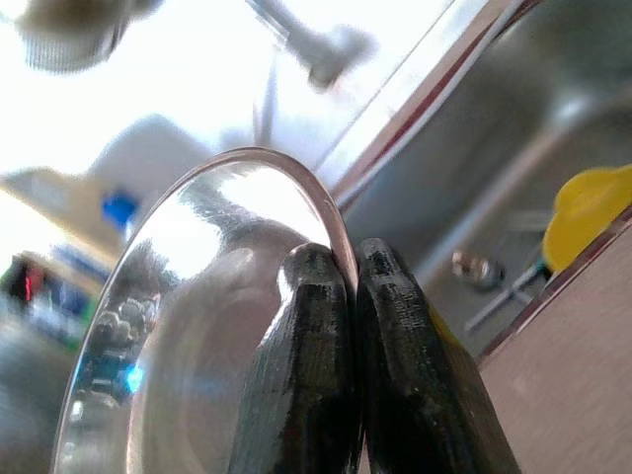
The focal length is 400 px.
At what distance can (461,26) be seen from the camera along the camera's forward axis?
49.8 centimetres

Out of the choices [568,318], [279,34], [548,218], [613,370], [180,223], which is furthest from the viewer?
[279,34]

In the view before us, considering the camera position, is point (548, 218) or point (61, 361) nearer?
point (61, 361)

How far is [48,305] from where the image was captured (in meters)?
0.38

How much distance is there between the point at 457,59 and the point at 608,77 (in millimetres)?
149

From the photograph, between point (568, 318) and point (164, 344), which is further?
point (164, 344)

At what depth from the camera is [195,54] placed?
0.48m

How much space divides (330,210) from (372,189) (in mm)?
361

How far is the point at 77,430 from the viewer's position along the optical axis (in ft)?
0.60

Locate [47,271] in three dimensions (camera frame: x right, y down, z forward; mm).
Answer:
(-252, 33, 372)

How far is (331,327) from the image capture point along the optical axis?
6.9 cm

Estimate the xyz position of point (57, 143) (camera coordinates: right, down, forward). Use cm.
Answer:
(-33.0, -11.7, 50.5)

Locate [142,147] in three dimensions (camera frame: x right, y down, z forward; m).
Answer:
(-0.225, -0.113, 0.514)

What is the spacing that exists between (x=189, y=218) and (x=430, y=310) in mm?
143

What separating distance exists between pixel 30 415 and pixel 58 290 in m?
0.11

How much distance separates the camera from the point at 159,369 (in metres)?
0.20

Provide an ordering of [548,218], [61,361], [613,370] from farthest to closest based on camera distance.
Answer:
[548,218] → [61,361] → [613,370]

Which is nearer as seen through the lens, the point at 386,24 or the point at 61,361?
the point at 61,361

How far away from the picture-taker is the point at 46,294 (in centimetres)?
37.8

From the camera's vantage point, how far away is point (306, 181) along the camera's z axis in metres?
0.13

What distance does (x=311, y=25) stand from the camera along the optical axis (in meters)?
0.48

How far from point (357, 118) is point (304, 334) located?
488 mm

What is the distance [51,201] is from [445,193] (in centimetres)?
40.9
